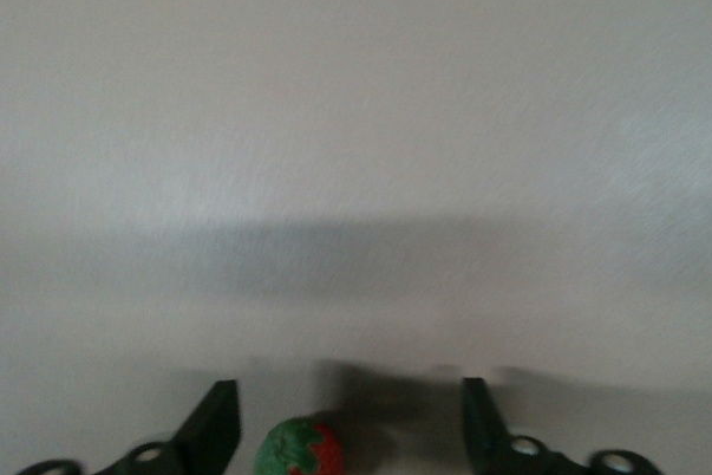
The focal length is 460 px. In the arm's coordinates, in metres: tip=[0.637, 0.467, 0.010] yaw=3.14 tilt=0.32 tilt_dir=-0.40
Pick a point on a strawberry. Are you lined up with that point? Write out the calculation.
Strawberry: pixel (300, 457)
Spot straight below the gripper: (358, 384)
Gap right in the picture ≈ -0.013 m
Gap up in the picture ≈ -0.017 m
Picture right, in the arm's axes = (cos(yaw), sin(yaw)) = (cos(3.14), sin(3.14)) = (-1.000, 0.002)
Picture up, in the arm's axes = (-sin(yaw), cos(yaw)) = (-0.002, -1.000)
Move = gap right × picture right + gap up × picture up = -0.013 × (-1.000, 0.002) + (-0.017) × (-0.002, -1.000) = (0.013, 0.017) m
Goal = tip + move = (0.637, 0.467) + (0.013, 0.017) = (0.650, 0.484) m
Length of the move = √(0.013² + 0.017²) = 0.021 m
Lined up (within 0.02 m)? 0.021 ≥ 0.02, so no
